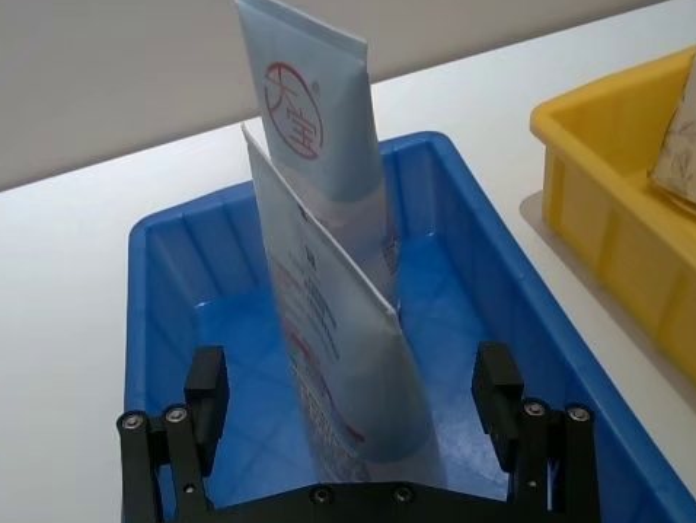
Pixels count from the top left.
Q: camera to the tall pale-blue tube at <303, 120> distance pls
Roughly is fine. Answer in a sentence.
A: That's 8 inches.
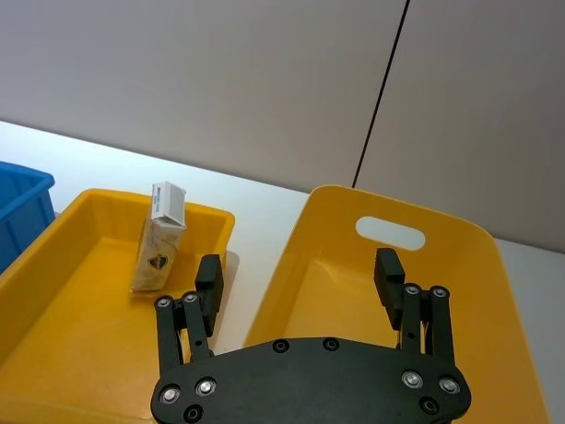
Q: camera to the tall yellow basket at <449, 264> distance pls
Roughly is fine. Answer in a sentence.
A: That's 17 inches.
